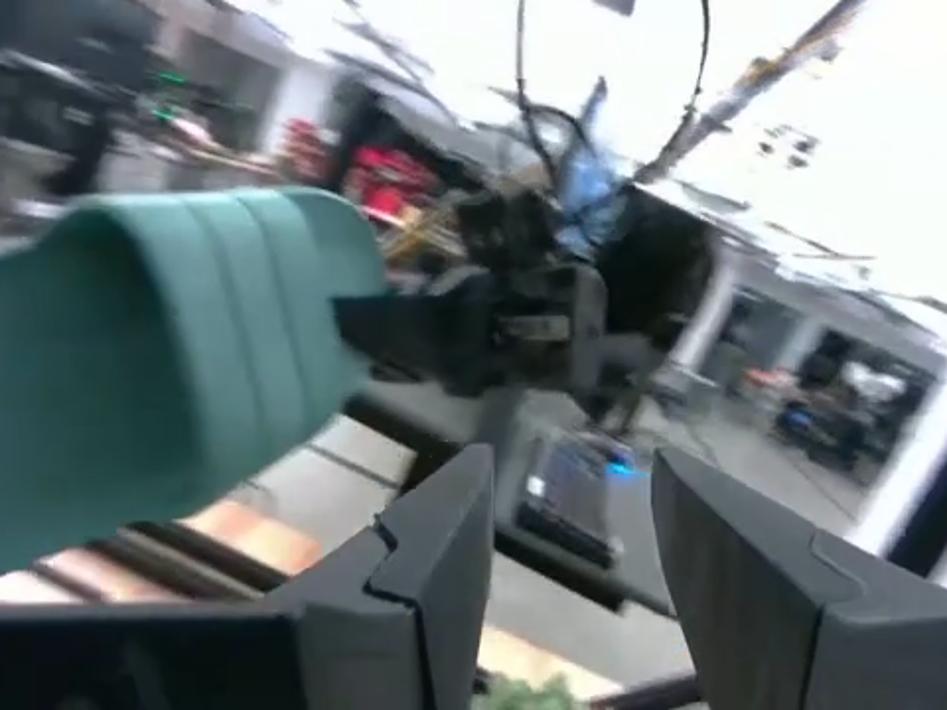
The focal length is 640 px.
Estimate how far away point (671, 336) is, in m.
0.377
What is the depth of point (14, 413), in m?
0.204
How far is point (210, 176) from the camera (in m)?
4.332
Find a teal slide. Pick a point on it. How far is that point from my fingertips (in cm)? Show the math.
Where the fingertips would meet: at (575, 472), depth ~ 11.0 cm
Teal slide: at (119, 361), depth ~ 21.9 cm
Ahead = object depth - fingertip depth = 21.9 - 11.0 = 10.9 cm
Right of the fingertips ~ -14.7 cm
Down from the fingertips ~ -1.9 cm
Straight-line distance = sqrt(ahead**2 + right**2 + down**2) = sqrt(10.9**2 + (-14.7)**2 + (-1.9)**2) = 18.4 cm
